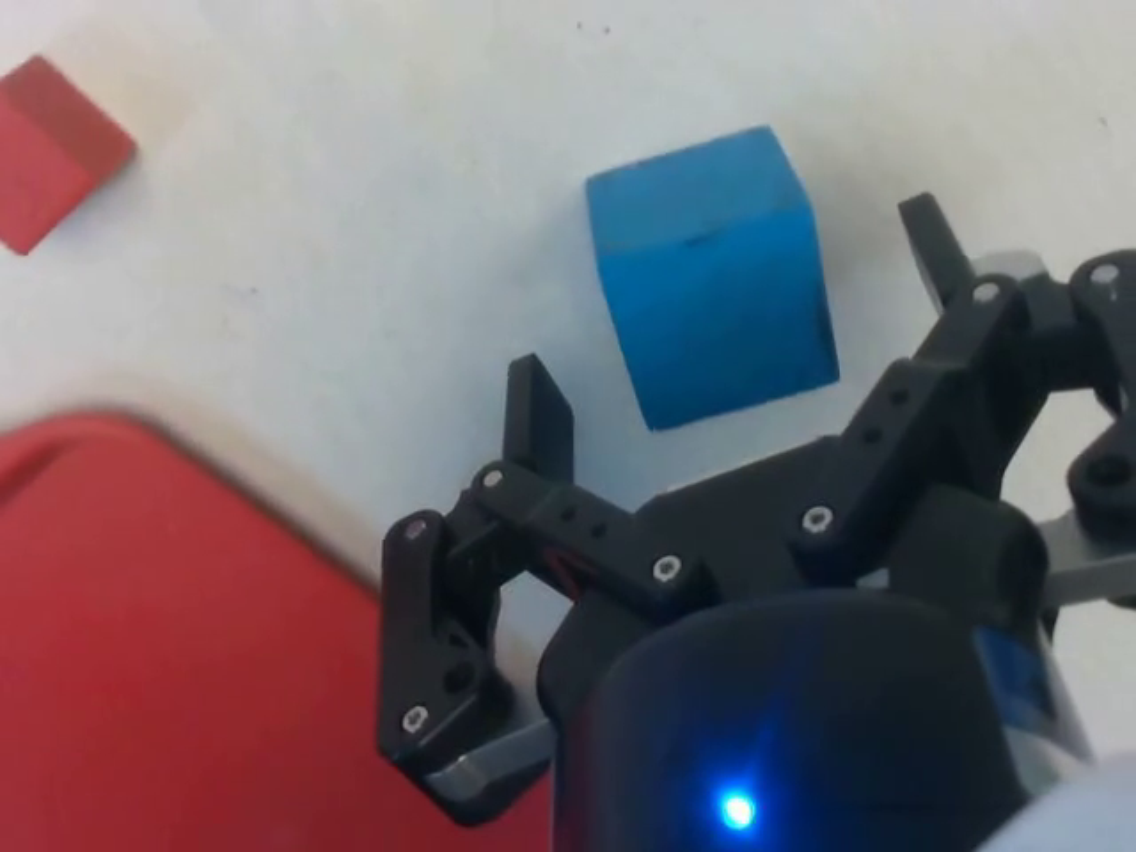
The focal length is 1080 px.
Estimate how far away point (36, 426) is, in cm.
29.6
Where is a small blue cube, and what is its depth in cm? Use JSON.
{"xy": [703, 229], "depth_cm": 23.2}
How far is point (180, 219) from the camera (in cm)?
27.9
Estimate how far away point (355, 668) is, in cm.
37.6
